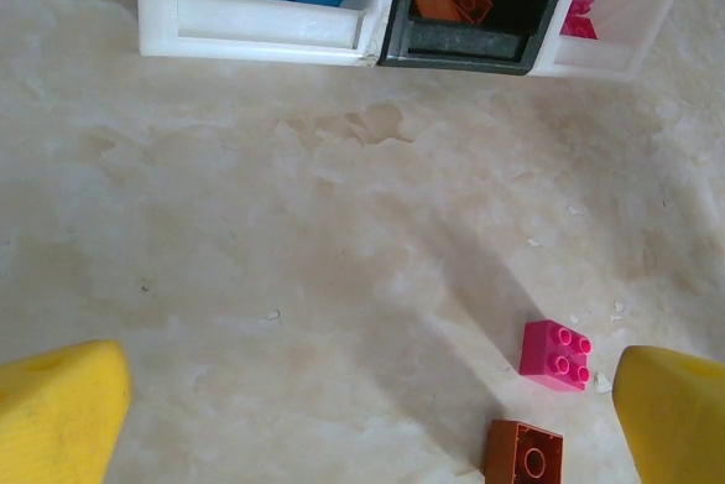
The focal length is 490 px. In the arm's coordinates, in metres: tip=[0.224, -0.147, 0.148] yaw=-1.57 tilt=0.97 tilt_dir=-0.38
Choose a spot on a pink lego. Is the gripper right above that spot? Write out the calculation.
Pink lego: pixel (556, 350)
Going straight down, the gripper lands at: (214, 387)
Offset right in the picture ≈ 0.179 m
Offset up in the picture ≈ 0.023 m
Picture right, in the arm's axes = (cos(yaw), sin(yaw)) = (cos(-1.57), sin(-1.57)) = (0.001, -1.000)
Picture up, in the arm's axes = (-sin(yaw), cos(yaw)) = (1.000, 0.001)
Move = offset right * picture right + offset up * picture up = 0.179 * (0.001, -1.000) + 0.023 * (1.000, 0.001) = (0.023, -0.179) m
Target = tip + move = (0.224, -0.147) + (0.023, -0.179) = (0.247, -0.326) m
Length of the move = sqrt(0.023^2 + (-0.179)^2) = 0.180 m
Lined up (within 0.02 m)? 0.180 >= 0.02, so no
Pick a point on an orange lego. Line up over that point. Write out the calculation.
Orange lego: pixel (473, 4)
Going straight down, the gripper lands at: (214, 387)
Offset right in the picture ≈ 0.133 m
Offset up in the picture ≈ 0.246 m
Picture right, in the arm's axes = (cos(yaw), sin(yaw)) = (cos(-1.57), sin(-1.57)) = (0.001, -1.000)
Picture up, in the arm's axes = (-sin(yaw), cos(yaw)) = (1.000, 0.001)
Move = offset right * picture right + offset up * picture up = 0.133 * (0.001, -1.000) + 0.246 * (1.000, 0.001) = (0.246, -0.133) m
Target = tip + move = (0.224, -0.147) + (0.246, -0.133) = (0.470, -0.280) m
Length of the move = sqrt(0.246^2 + (-0.133)^2) = 0.280 m
Lined up already (within 0.02 m)? 0.280 >= 0.02, so no
